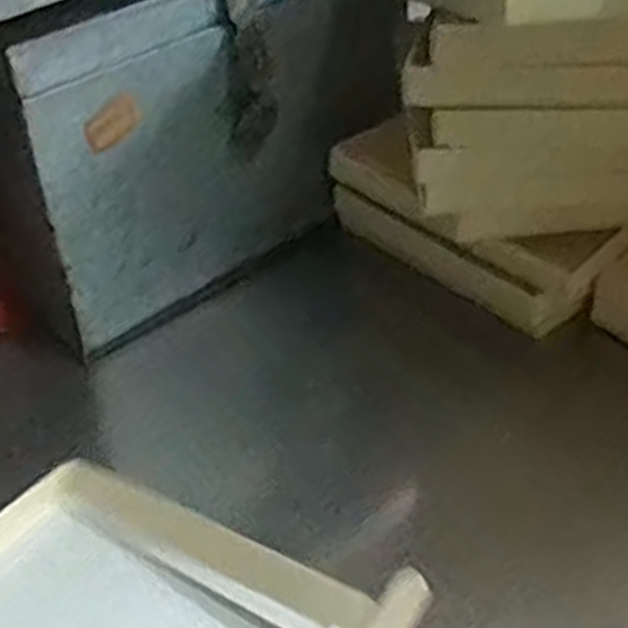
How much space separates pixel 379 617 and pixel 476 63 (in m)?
0.323

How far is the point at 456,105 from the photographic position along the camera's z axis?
0.620m

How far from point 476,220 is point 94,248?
26.4 cm

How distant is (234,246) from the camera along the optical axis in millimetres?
780

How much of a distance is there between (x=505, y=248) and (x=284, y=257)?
20.3 cm

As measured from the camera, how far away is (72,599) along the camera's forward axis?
56.6 centimetres

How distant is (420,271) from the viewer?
31.83 inches

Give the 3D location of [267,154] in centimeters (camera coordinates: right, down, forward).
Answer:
(-3.6, -12.2, 75.7)

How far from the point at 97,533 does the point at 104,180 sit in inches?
9.47

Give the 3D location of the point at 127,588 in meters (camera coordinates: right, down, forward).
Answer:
(-0.108, 0.158, 0.568)

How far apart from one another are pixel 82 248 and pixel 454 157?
26.0 centimetres

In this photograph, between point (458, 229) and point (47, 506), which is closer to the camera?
point (47, 506)

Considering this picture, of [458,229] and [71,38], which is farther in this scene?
[458,229]

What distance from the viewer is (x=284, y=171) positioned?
0.775 meters

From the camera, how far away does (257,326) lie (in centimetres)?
85.2

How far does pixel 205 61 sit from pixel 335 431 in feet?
1.079

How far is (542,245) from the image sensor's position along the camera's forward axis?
680 millimetres

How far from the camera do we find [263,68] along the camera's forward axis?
2.371 ft

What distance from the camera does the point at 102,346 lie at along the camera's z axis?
736 millimetres

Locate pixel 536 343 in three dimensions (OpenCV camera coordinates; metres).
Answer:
(0.159, 0.021, 0.728)
